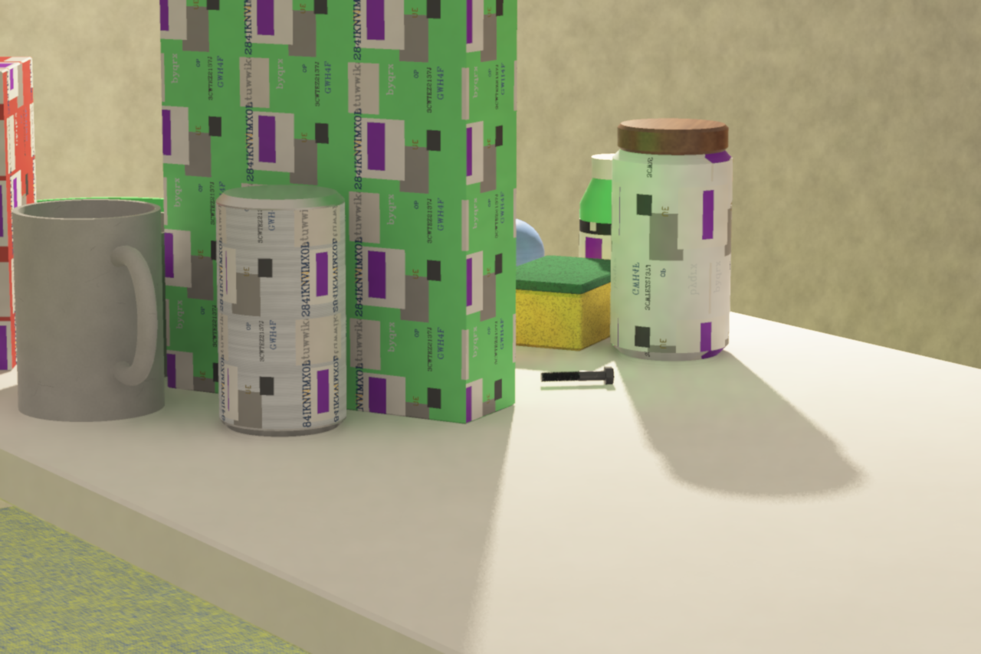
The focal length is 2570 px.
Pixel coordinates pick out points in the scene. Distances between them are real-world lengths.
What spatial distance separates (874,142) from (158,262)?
4400 mm

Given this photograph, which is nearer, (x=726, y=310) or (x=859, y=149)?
(x=726, y=310)

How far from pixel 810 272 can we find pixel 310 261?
436.3 cm

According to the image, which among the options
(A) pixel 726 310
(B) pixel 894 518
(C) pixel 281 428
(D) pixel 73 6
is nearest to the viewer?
(B) pixel 894 518

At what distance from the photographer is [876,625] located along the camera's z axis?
99.7 cm

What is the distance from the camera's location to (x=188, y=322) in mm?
1416

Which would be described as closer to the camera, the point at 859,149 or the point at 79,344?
the point at 79,344

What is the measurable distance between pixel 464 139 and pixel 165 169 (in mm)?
188

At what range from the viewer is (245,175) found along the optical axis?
4.535 ft

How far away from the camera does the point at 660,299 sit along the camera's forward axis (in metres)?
1.497

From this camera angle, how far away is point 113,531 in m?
1.195

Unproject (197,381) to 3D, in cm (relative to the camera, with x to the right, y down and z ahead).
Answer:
(-16.2, 3.0, 142.0)

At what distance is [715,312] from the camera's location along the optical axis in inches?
59.34

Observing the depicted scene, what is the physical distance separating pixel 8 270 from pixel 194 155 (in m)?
0.146

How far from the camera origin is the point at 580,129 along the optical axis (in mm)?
5202

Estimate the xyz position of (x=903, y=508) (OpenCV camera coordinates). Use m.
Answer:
(0.188, 0.083, 1.173)

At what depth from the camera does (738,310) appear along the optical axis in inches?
216.39
